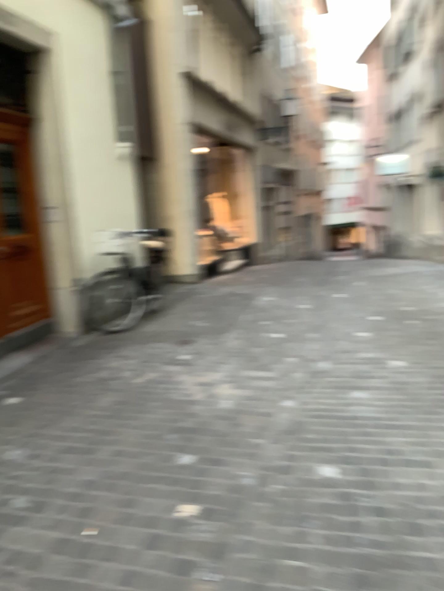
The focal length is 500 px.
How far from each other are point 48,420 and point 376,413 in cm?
212

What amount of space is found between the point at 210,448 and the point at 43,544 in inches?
40.4

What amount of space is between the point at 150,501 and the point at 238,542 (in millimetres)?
504

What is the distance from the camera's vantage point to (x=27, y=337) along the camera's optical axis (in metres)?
4.98

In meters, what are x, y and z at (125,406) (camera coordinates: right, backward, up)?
(-0.68, -3.45, -0.78)

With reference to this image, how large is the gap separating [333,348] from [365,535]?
2.58m

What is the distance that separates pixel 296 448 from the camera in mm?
2803

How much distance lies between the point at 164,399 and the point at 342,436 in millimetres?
1300

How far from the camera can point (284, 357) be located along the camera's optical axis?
439 centimetres

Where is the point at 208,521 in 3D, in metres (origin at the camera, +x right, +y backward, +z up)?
(-0.07, -2.21, -1.01)

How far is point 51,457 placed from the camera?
280 centimetres

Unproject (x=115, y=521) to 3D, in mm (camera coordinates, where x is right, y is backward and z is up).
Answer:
(-479, -2229, -1020)

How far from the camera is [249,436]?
9.73 feet

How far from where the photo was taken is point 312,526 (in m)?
2.14

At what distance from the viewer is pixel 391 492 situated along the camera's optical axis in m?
2.33

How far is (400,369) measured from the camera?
391cm

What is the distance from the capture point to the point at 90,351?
4770 millimetres
